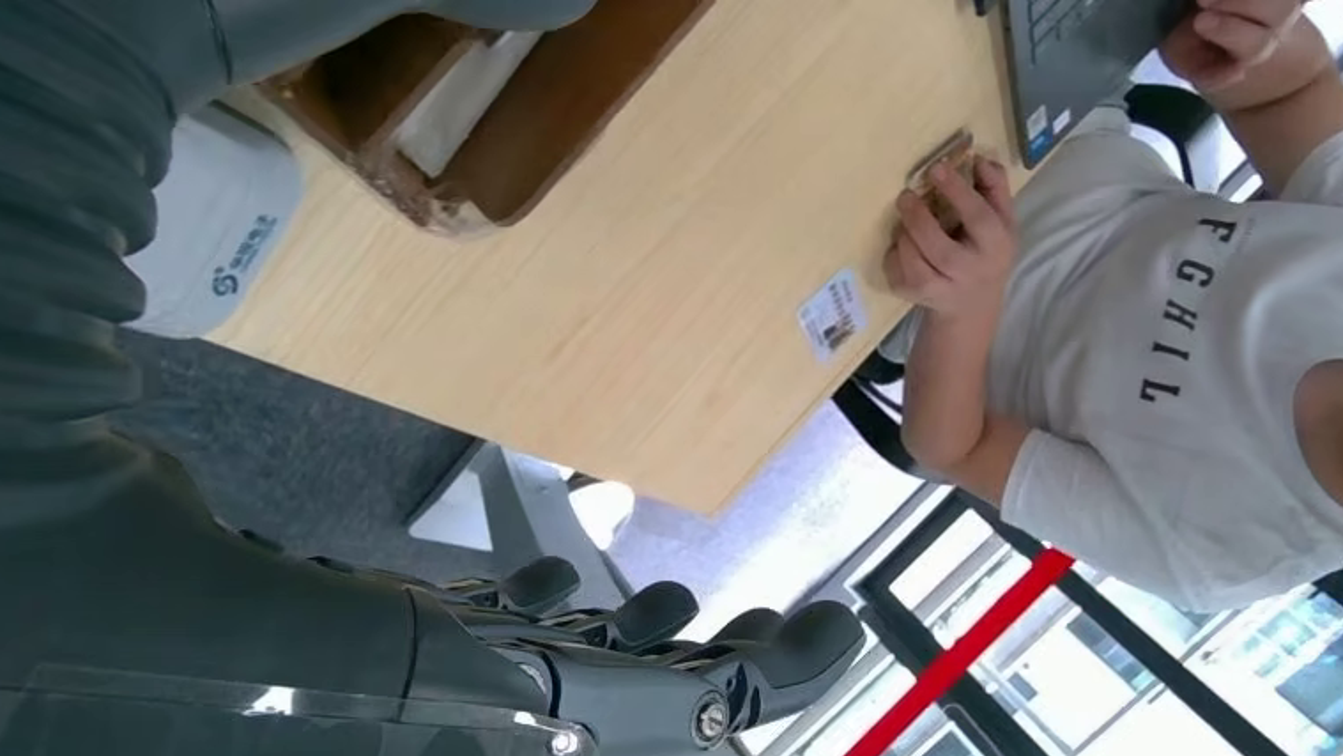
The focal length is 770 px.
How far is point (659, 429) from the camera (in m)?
0.56
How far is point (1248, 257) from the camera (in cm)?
73.0
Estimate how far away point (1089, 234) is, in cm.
80.6
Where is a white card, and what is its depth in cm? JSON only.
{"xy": [830, 317], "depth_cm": 59.1}
